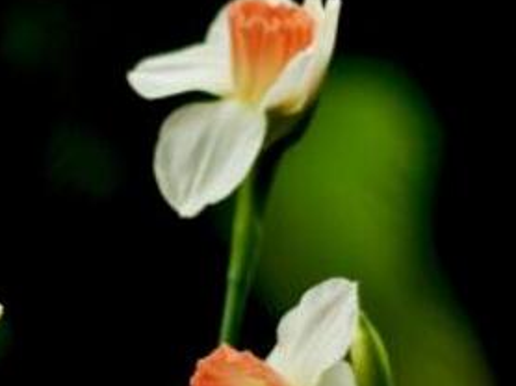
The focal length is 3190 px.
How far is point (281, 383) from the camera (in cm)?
91.6
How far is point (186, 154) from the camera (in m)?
0.965
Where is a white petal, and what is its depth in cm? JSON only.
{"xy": [206, 153], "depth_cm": 95.6}
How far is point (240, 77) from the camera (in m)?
0.962
